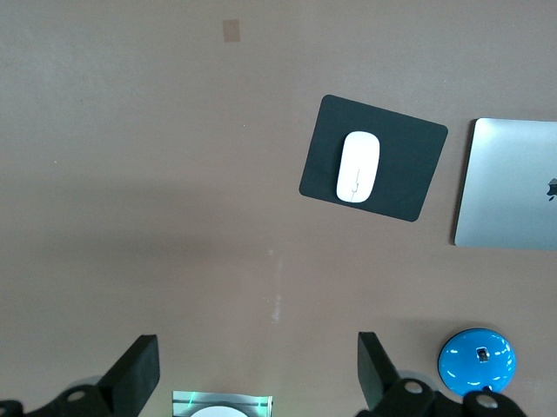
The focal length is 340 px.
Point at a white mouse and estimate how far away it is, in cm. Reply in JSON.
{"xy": [360, 151], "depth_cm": 51.7}
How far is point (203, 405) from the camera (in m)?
0.656
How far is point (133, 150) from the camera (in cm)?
53.5
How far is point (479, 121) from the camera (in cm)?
52.1
